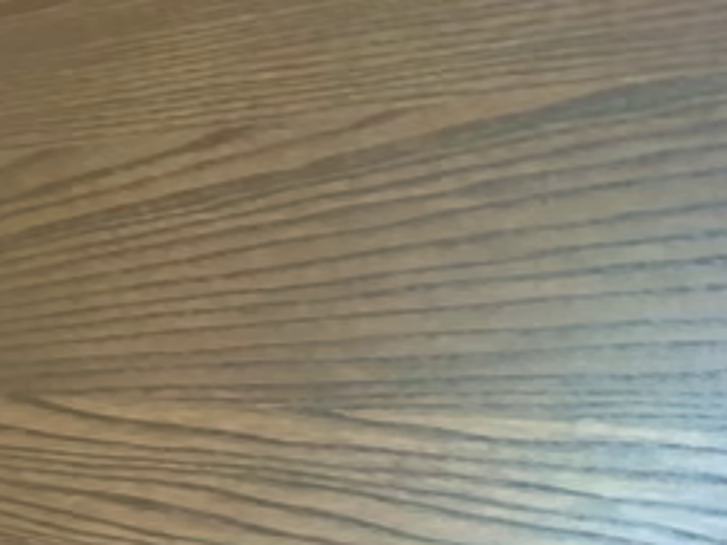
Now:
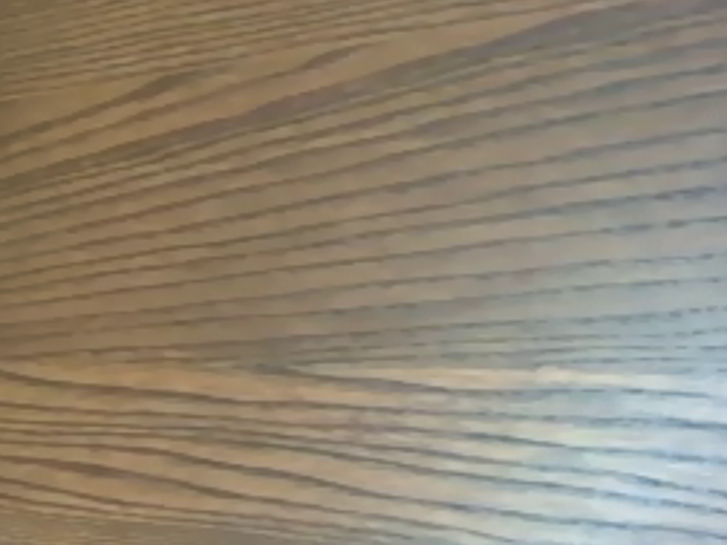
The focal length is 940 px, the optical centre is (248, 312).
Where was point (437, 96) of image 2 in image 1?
[485, 158]
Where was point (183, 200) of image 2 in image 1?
[236, 247]
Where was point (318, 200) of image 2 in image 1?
[368, 252]
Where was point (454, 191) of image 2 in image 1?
[500, 249]
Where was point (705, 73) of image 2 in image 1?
out of view
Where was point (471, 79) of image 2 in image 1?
[519, 143]
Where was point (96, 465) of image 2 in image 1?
[143, 498]
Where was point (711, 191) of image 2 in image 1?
out of view
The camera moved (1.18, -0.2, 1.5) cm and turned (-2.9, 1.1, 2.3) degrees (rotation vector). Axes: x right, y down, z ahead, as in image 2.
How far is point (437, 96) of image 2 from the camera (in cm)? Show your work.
In image 1: (485, 158)
Lens distortion: small
Without the rotation = (485, 158) rotated by (2.9, -1.1, -2.3) degrees = (461, 100)
Parallax in x = 461 - 437 = 24 px
Pixels from centre = 461 - 248 = 213 px
Depth = (focal length * move right - pixels from centre * move ahead) / parallax = (940 * 1.18 - 213 * 1.5) / 24 = (1109.2 - 319.5) / 24 = 789.7 / 24 = 32.9 cm
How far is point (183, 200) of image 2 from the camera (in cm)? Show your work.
In image 1: (236, 247)
Lens distortion: small
Without the rotation = (236, 247) rotated by (2.9, -1.1, -2.3) degrees = (214, 200)
Parallax in x = 214 - 183 = 31 px
Pixels from centre = 214 - 248 = -34 px
Depth = (focal length * move right - pixels from centre * move ahead) / parallax = (940 * 1.18 - (-34) * 1.5) / 31 = (1109.2 - (-51)) / 31 = 1160.2 / 31 = 37.4 cm
